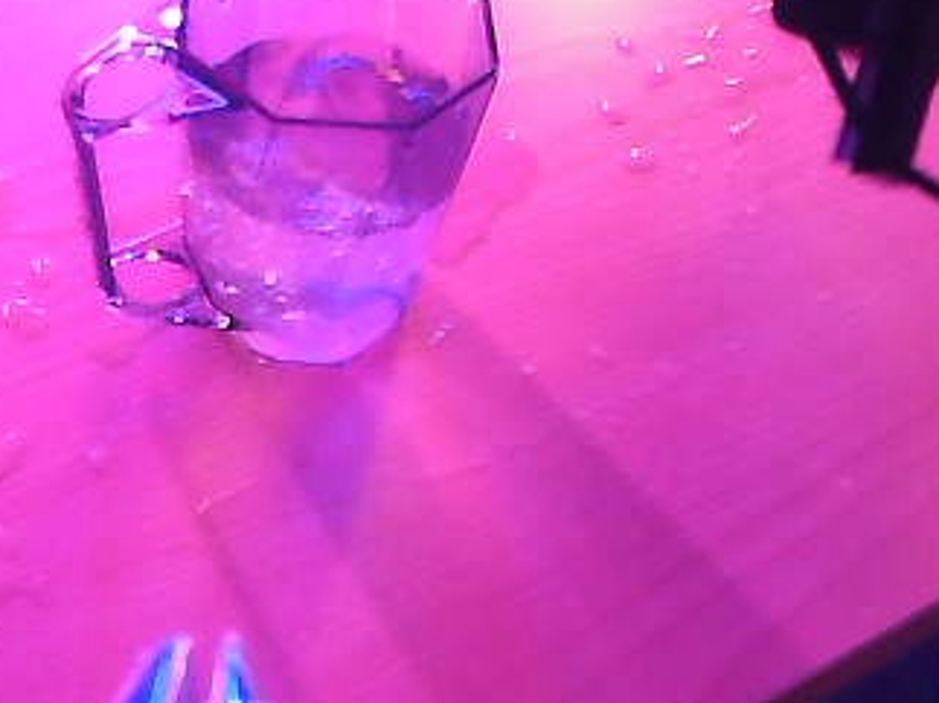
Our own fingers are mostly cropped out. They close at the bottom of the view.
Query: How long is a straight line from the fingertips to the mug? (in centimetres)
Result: 28.1 cm
